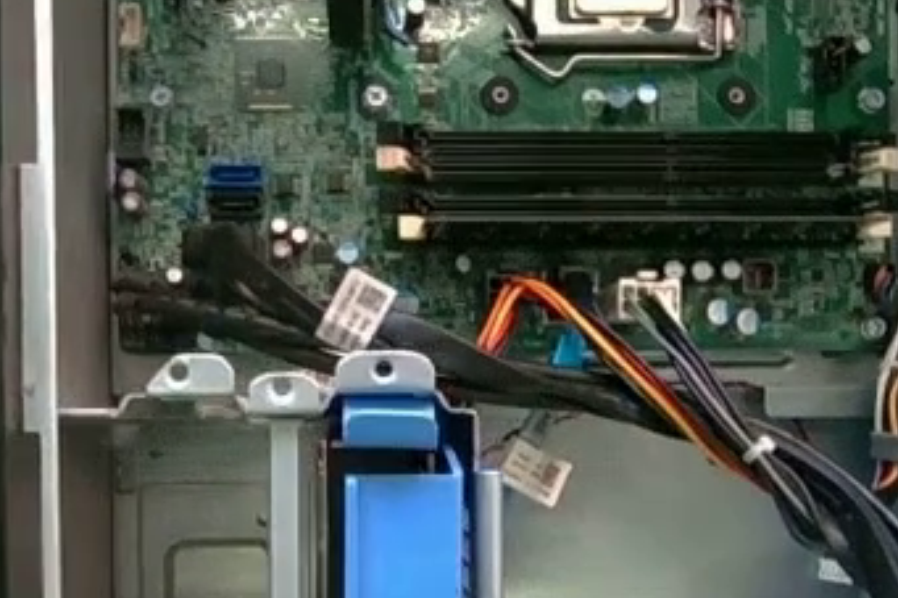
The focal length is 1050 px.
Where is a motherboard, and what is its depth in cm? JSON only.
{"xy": [443, 51], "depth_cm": 32.5}
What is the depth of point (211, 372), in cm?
18.3
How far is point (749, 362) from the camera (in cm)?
33.8
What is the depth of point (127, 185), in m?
0.313
